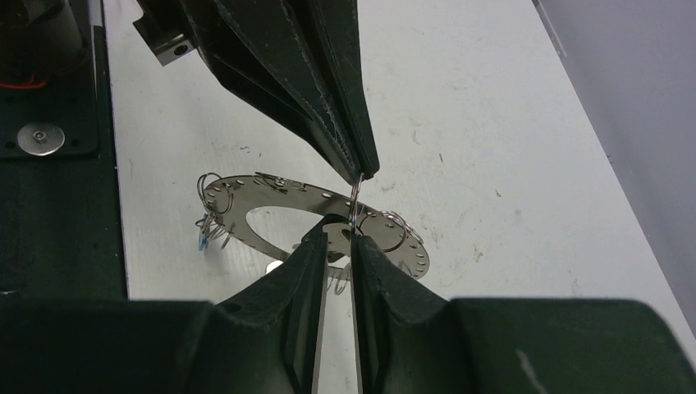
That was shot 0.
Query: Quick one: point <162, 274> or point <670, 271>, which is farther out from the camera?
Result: Point <670, 271>.
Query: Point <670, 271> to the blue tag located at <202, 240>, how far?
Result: 69.8 centimetres.
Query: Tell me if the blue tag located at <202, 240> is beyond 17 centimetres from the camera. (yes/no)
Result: Yes.
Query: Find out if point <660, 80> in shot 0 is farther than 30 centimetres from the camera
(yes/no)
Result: Yes.
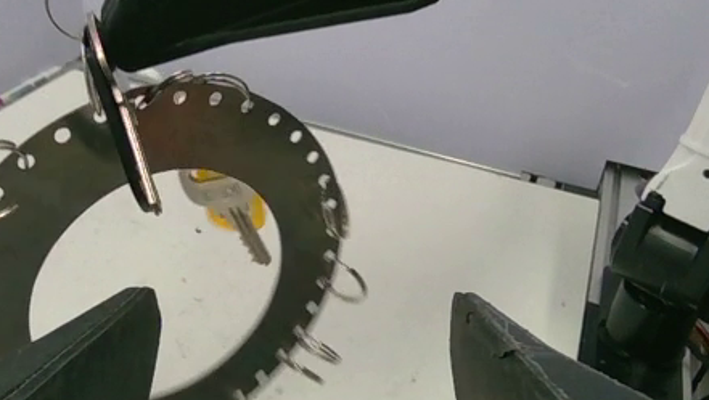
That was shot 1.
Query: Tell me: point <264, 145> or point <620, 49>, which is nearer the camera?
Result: Point <264, 145>.
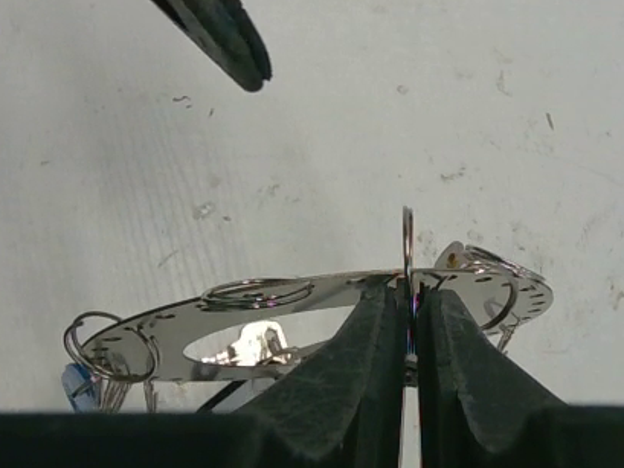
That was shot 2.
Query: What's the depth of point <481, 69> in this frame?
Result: 42.6 centimetres.
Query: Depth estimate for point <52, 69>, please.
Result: 34.3 centimetres.
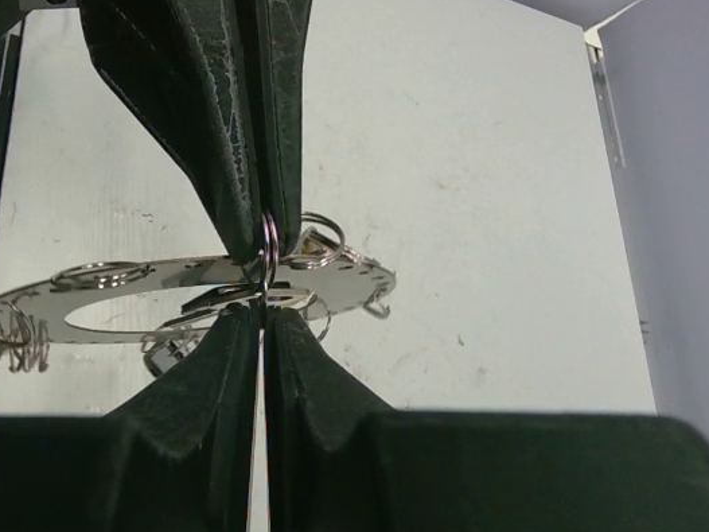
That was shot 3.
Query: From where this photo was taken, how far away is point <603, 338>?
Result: 70.4 centimetres.
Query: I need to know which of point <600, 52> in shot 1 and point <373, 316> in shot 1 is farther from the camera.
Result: Point <600, 52> in shot 1.
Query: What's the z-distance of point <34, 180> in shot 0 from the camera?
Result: 26.9 centimetres.
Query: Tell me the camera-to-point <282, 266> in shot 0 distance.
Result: 10.2 centimetres.
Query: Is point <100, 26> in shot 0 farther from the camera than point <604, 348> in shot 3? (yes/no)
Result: No.
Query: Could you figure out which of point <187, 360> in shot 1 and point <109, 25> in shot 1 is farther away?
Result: Point <187, 360> in shot 1.
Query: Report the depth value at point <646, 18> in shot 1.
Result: 74.0 centimetres.
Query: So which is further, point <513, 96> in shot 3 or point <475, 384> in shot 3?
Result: Point <513, 96> in shot 3.
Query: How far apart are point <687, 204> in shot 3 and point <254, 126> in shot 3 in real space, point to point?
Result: 76.4 centimetres.
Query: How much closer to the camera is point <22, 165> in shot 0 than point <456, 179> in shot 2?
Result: 12.3 centimetres.
